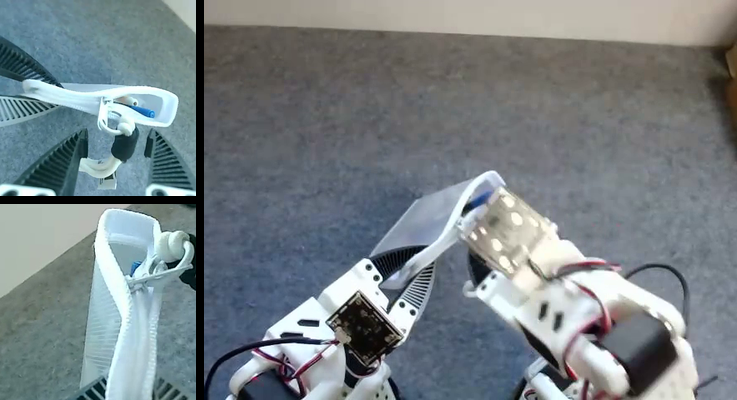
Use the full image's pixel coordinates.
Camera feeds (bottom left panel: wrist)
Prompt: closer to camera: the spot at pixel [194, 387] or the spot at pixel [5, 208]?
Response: The spot at pixel [194, 387]

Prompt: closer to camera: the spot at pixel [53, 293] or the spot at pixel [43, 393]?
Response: The spot at pixel [43, 393]

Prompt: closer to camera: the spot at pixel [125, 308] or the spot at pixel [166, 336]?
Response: The spot at pixel [125, 308]

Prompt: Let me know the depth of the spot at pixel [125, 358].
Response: 0.12 m

